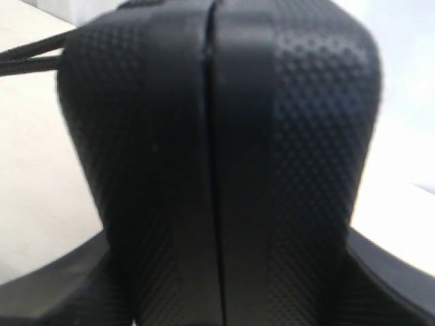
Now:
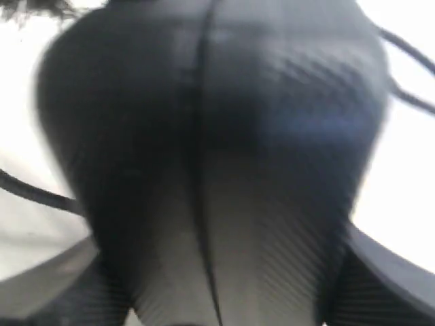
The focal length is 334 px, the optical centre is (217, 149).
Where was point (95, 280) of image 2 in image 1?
on the gripper
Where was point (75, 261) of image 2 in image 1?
on the gripper
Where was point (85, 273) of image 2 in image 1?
on the gripper
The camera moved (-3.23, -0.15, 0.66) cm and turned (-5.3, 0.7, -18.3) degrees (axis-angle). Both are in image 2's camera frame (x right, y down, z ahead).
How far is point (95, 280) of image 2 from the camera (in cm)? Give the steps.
In image 1: it moves with the camera, so can't triangulate
Estimated depth ≈ 7.7 cm
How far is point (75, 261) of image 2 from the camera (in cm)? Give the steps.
In image 1: it moves with the camera, so can't triangulate
Estimated depth ≈ 7.9 cm
